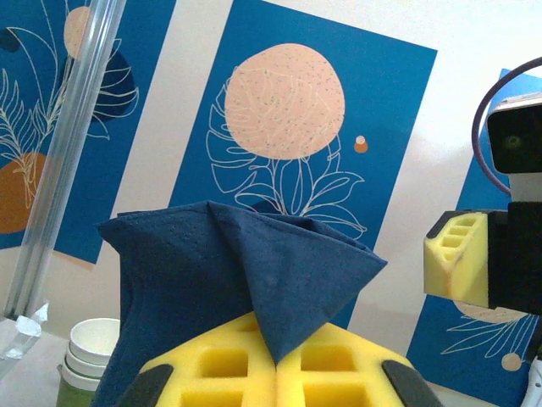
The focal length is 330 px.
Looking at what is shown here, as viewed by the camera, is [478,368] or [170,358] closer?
[170,358]

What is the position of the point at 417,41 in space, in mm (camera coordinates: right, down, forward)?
(284, -316, 644)

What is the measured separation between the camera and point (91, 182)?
68.8 centimetres

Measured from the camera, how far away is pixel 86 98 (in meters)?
0.67

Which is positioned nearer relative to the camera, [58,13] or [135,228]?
[135,228]

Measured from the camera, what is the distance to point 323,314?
0.237ft

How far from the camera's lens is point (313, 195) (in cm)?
65.7

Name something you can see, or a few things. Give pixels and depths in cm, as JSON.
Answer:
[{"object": "napkin", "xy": [254, 280], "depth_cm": 7.9}]

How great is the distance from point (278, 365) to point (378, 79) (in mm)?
679

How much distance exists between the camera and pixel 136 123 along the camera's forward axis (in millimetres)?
680

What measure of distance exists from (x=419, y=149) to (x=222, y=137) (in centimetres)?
38.8

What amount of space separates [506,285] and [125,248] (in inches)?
8.74

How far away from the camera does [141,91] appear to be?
2.224ft

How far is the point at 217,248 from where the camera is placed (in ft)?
0.33

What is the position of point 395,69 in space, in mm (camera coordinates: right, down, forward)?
(243, -261, 647)

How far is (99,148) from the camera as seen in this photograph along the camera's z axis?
0.69 m

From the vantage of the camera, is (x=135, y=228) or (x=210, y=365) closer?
(x=210, y=365)

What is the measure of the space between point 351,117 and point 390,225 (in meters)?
0.23
